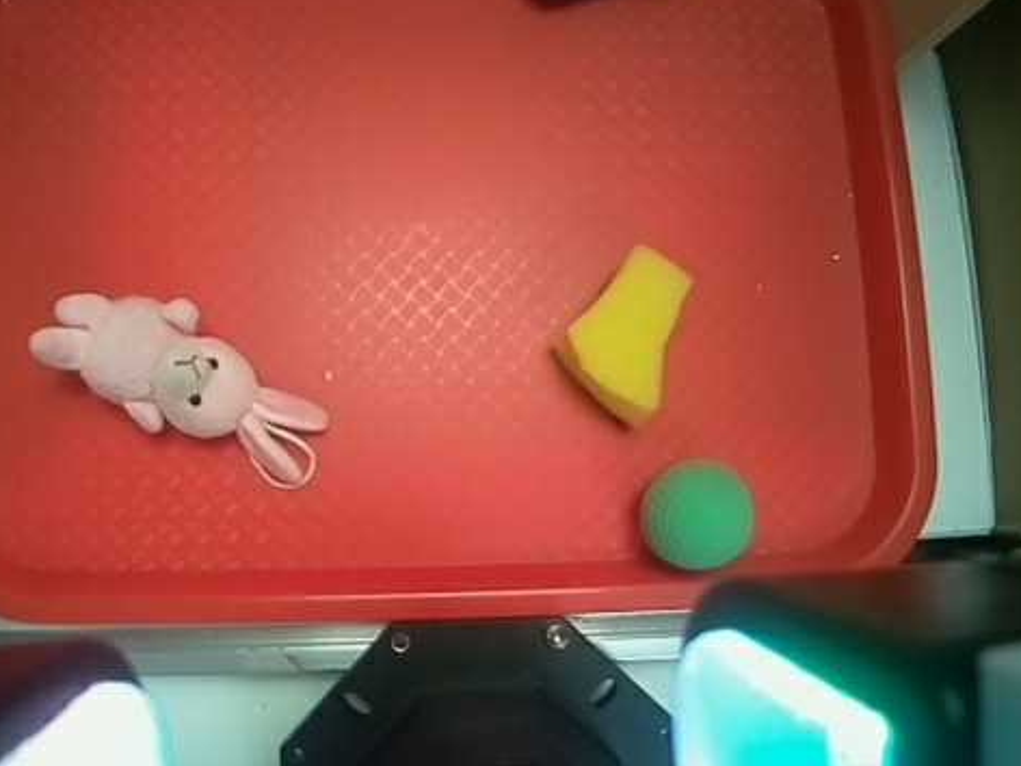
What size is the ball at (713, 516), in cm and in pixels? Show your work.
Actual span ~ 4.0 cm
Edges: (643, 516), (753, 516)
Apparent span = 753 - 643 = 110 px
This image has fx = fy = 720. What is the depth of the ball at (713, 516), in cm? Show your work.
Depth = focal length * actual span / apparent span = 720 * 4.0 / 110 = 26.2 cm
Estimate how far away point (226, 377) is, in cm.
26.3
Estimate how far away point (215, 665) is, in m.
0.286
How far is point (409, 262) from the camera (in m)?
0.293
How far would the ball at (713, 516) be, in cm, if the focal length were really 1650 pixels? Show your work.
Depth = focal length * actual span / apparent span = 1650 * 4.0 / 110 = 60.0 cm
